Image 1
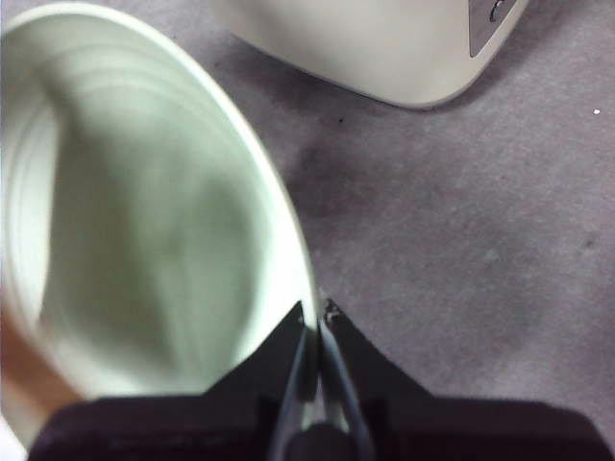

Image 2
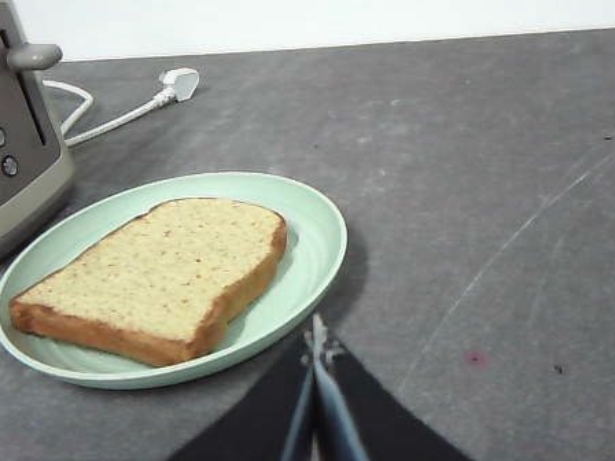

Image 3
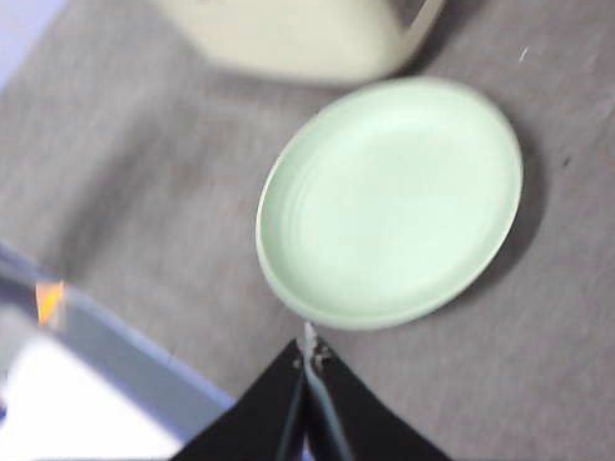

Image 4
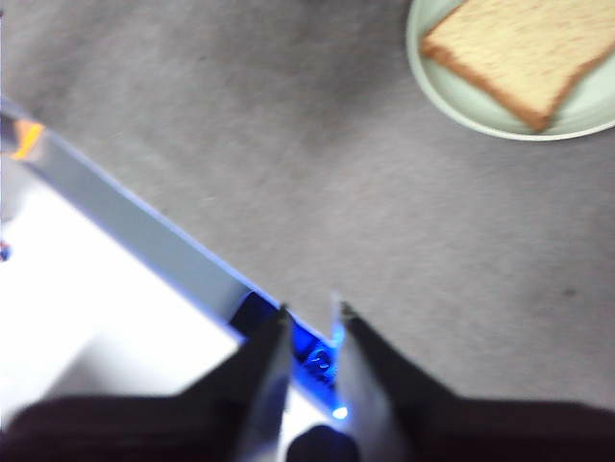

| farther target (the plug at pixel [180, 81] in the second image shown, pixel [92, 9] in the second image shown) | Pixel [92, 9] in the second image shown. |
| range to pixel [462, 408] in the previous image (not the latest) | 34 centimetres. |
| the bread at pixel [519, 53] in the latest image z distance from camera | 32 centimetres. |
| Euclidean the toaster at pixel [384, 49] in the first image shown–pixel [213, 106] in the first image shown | 15 centimetres. |
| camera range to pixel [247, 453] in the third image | 8 centimetres. |
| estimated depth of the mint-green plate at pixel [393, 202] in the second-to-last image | 42 centimetres. |
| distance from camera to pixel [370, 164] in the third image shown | 45 centimetres. |
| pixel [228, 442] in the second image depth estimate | 8 centimetres. |
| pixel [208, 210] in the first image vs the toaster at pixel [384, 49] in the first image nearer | Pixel [208, 210] in the first image. |
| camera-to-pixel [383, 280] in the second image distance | 35 centimetres. |
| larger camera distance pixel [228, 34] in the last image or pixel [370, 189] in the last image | Pixel [228, 34] in the last image. |
